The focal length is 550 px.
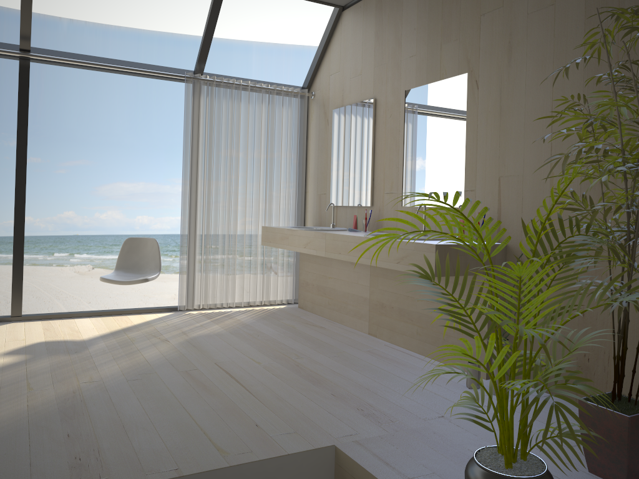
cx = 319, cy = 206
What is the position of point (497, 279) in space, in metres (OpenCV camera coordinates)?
(1.02, 0.42, 3.17)

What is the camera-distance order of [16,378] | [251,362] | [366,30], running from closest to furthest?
[16,378]
[251,362]
[366,30]

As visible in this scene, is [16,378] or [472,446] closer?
[472,446]

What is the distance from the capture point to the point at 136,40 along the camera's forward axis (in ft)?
47.4

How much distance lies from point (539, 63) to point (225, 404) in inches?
95.7

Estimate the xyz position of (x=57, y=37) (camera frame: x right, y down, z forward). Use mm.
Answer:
(-6497, -4203, 13709)

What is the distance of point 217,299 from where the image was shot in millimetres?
4994

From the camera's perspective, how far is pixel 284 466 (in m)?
2.10

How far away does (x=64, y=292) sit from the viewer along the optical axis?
1382cm

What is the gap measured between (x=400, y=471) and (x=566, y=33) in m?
2.30

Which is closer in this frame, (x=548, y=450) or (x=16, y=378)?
(x=548, y=450)

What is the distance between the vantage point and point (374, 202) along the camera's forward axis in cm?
442

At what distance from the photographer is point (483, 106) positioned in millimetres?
3402

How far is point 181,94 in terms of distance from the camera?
14803mm

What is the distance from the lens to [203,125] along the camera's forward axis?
4.88 meters

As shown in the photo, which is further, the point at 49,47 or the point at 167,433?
the point at 49,47

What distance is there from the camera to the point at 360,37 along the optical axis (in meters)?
4.66

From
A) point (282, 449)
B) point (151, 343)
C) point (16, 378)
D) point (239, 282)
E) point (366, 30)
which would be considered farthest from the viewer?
point (239, 282)

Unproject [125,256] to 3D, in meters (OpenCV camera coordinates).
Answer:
(-1.56, 0.40, 4.43)

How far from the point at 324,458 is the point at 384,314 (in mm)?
1902

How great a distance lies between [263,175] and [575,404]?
4.02 metres

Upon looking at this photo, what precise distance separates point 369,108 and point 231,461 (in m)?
3.08

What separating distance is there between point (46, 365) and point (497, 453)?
2.59 metres
